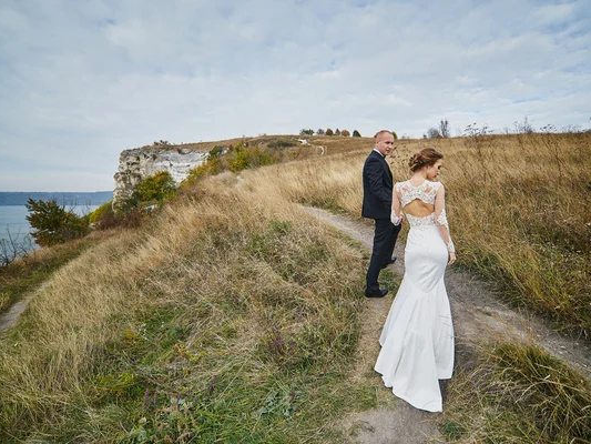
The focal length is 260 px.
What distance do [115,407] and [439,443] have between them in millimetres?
3301

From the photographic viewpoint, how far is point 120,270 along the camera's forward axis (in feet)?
23.0

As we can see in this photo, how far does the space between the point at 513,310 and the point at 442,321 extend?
54.4 inches

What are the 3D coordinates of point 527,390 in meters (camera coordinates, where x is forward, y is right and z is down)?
(2.04, 1.90, 1.38)

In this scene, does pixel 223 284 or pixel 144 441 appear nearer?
pixel 144 441

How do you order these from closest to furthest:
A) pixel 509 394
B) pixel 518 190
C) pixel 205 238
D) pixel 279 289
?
pixel 509 394, pixel 279 289, pixel 518 190, pixel 205 238

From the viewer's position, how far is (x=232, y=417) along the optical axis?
2.58m

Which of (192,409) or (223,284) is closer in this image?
(192,409)

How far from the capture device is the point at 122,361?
12.0ft

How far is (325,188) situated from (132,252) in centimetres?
739

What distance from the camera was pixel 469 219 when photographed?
4.92 m

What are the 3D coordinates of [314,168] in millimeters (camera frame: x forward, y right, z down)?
(14492, 1094, -3060)

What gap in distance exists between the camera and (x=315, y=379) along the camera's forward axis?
9.34 ft

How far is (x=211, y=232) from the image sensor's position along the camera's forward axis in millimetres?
7134

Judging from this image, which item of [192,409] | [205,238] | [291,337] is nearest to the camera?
[192,409]

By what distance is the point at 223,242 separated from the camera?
21.4 feet

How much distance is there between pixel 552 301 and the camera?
9.54ft

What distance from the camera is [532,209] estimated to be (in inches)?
178

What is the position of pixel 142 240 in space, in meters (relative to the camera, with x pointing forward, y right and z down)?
(9.57, -5.58, 0.66)

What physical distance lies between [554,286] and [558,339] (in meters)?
0.67

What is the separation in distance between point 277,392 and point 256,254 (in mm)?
3041

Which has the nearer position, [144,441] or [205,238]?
[144,441]

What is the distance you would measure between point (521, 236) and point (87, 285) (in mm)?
9570
